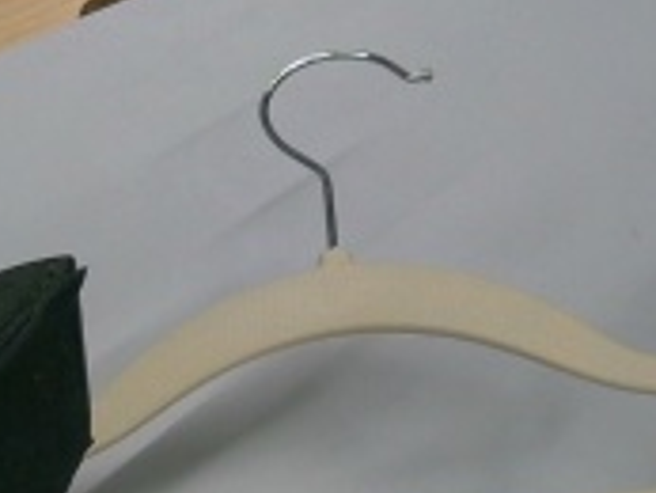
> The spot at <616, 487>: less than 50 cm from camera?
Yes
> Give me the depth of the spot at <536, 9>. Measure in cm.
38.0
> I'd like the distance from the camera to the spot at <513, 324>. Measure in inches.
7.5
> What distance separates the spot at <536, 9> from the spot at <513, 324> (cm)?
23.4
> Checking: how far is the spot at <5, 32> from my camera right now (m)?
0.357
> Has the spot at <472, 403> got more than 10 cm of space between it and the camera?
Yes
